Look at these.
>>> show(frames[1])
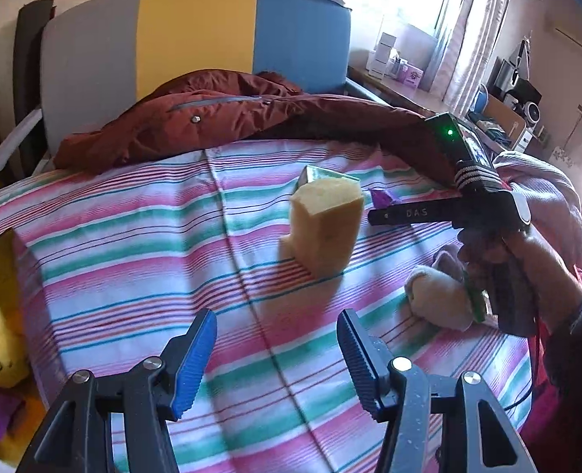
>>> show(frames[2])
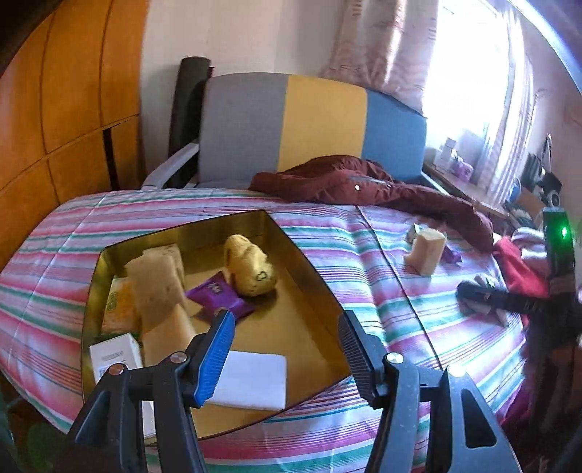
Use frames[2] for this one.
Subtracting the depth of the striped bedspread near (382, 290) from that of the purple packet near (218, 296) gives -79mm.
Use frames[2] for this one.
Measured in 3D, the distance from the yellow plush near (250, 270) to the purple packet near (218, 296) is 49mm.
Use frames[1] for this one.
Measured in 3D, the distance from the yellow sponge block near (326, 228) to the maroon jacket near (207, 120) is 226mm.
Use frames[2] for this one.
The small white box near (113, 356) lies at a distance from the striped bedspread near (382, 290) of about 357mm.
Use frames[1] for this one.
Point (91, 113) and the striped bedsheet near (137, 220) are 709mm apart.
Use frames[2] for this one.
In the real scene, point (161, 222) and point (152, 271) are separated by 220mm, point to point.
